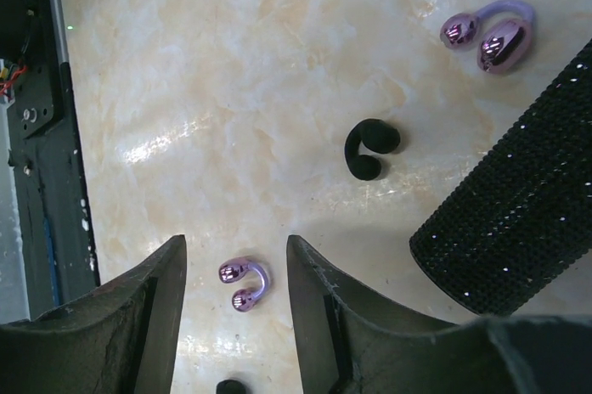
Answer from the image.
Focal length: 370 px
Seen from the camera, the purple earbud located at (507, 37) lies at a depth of 13 centimeters.
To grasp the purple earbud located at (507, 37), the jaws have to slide right.
